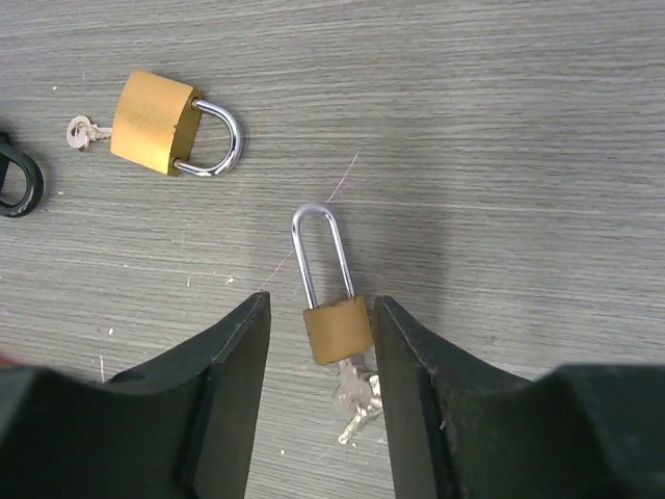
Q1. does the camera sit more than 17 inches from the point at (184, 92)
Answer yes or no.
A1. No.

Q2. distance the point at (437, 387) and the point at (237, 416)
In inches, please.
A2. 2.1

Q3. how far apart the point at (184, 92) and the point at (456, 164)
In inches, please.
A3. 5.6

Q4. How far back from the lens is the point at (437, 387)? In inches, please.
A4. 2.7

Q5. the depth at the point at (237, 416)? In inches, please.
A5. 3.9

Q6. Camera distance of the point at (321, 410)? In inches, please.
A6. 8.3

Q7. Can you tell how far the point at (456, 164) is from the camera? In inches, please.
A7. 7.4

